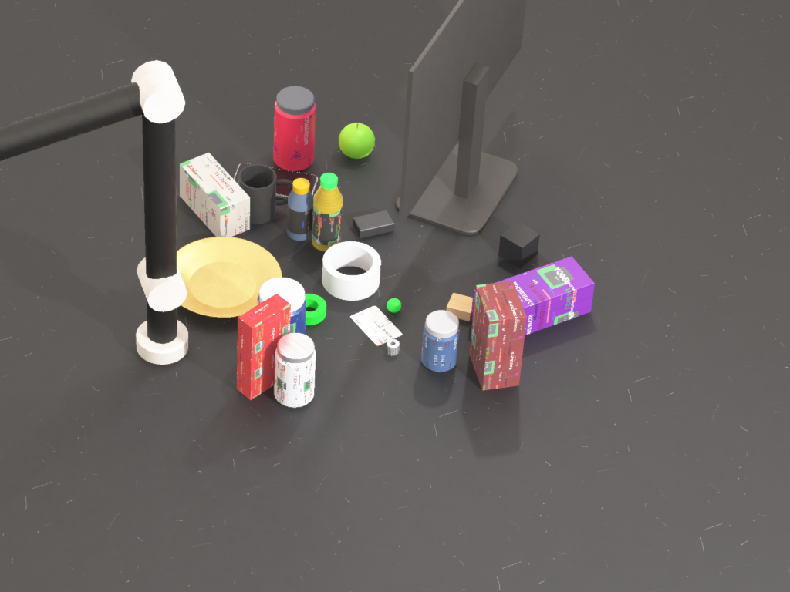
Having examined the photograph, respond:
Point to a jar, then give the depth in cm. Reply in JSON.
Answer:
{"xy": [440, 341], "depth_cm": 482.7}

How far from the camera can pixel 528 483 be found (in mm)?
4706

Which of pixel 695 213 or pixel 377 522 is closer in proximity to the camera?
pixel 377 522

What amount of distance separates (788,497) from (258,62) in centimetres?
142.6

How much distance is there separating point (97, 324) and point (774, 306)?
47.15 inches

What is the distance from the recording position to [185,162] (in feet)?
16.827

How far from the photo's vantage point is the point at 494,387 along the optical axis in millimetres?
4858

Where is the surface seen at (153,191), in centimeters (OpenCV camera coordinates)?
(-39.3, -17.0, 461.3)

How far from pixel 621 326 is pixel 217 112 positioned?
911 mm

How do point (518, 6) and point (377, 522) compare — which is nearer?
point (377, 522)

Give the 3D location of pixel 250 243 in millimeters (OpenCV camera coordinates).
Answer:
(-258, -94, 5063)

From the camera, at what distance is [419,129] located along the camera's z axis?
485.7cm

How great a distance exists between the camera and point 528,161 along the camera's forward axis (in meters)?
5.298

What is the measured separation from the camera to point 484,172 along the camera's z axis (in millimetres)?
5255

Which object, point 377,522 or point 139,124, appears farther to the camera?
point 139,124

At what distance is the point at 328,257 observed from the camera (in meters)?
5.011

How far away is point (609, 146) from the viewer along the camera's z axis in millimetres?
5341

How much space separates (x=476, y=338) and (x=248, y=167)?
573 mm

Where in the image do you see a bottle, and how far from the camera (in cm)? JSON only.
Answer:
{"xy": [300, 210], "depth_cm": 505.9}
